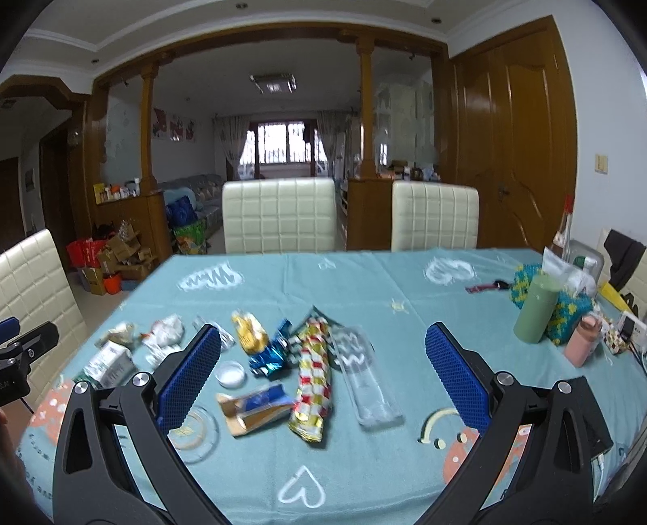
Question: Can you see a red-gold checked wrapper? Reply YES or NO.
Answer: YES

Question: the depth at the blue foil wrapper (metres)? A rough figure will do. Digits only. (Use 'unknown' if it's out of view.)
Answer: 0.30

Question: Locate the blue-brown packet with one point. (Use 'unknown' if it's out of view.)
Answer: (255, 408)

